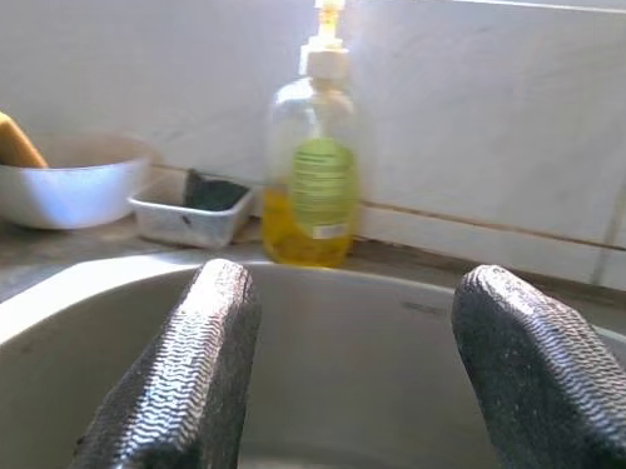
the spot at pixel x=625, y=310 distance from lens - 36cm.
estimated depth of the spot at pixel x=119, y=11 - 44cm.
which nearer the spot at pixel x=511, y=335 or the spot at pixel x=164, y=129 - The spot at pixel x=511, y=335.
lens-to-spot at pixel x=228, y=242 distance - 39cm.
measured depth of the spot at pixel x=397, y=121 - 39cm.
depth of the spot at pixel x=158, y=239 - 39cm.
